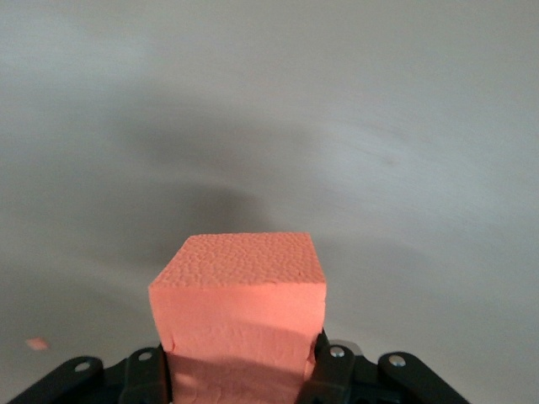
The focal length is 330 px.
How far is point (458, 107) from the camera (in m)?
0.236
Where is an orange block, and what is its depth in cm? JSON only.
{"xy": [238, 299], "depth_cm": 10.4}
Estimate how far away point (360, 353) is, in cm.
26.6
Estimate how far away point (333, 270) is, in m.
0.263
